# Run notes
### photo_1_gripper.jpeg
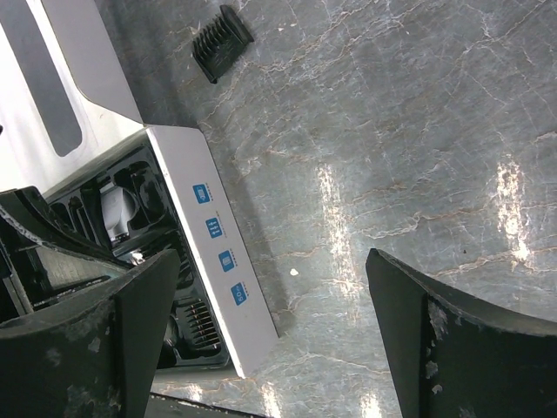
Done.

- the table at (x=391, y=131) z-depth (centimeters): 23.4
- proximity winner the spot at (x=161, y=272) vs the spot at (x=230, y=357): spot at (x=161, y=272)
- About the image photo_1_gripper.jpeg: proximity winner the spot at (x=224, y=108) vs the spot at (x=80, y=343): spot at (x=80, y=343)
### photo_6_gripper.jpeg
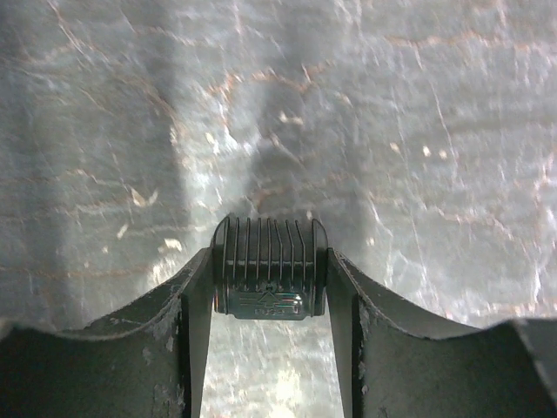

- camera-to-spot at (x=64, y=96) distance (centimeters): 13.7
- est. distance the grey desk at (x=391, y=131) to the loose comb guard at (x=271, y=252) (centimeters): 7.0
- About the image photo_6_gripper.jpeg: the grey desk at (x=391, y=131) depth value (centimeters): 13.8
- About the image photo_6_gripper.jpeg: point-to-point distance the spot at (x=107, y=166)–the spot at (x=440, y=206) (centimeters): 14.4
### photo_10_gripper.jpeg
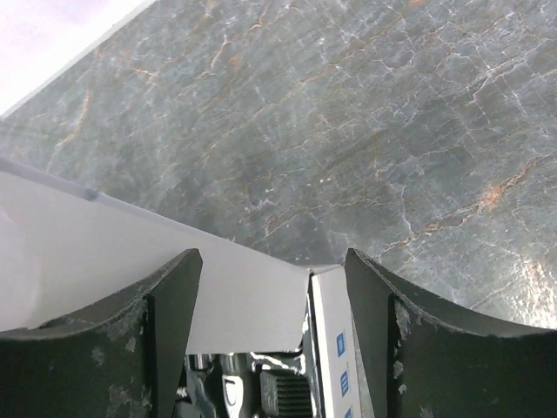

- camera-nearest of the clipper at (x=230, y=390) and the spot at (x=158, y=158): clipper at (x=230, y=390)
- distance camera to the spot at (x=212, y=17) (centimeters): 39.2
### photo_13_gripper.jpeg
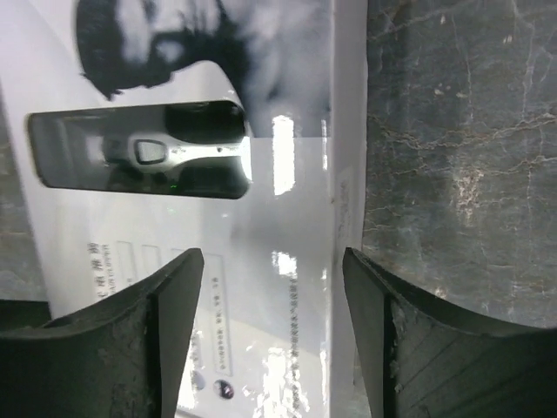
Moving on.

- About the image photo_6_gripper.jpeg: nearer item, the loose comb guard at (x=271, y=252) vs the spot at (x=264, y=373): loose comb guard at (x=271, y=252)
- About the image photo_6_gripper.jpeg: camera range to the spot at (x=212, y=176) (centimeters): 14.5
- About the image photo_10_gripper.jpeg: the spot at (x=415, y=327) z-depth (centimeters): 7.6
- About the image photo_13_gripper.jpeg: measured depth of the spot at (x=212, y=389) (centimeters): 19.9
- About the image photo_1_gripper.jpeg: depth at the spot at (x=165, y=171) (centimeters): 25.7
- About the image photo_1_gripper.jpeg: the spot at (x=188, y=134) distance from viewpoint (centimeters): 29.2
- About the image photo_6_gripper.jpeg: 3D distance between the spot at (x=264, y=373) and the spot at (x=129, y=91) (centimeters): 14.6
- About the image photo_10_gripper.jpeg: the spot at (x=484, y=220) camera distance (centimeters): 24.6
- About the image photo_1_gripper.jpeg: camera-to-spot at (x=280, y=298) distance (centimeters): 30.3
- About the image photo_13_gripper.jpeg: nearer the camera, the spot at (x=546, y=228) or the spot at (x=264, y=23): spot at (x=264, y=23)
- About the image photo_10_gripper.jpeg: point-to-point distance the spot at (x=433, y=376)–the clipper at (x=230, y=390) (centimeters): 27.7
